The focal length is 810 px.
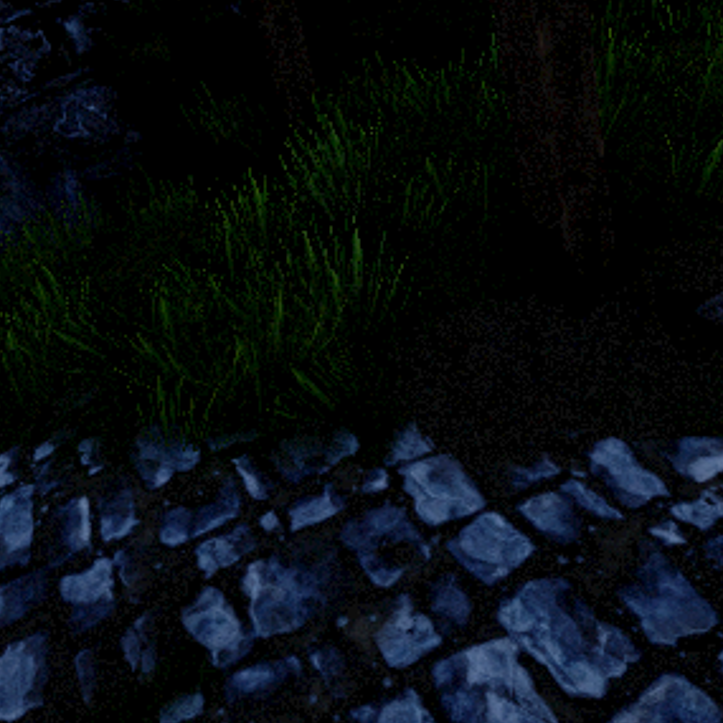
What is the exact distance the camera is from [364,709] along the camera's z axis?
2769 mm

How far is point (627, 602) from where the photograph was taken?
2933mm

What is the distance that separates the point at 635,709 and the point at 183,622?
5.06 feet

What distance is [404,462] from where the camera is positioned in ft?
11.5

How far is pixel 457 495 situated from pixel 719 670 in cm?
102

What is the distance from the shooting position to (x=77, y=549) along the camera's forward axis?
345cm

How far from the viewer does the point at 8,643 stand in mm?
3185

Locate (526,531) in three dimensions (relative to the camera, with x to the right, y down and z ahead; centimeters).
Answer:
(59, 62, 319)

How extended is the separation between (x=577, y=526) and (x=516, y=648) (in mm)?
555

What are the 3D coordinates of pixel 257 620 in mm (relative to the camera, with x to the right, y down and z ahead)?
(-397, 939, 3058)

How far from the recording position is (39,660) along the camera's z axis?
310 centimetres

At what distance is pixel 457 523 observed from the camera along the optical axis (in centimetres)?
325

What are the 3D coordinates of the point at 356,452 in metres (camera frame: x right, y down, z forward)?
(-0.04, 0.38, 3.59)

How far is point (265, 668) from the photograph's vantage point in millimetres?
2920

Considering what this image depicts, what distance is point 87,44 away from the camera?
7.86 metres
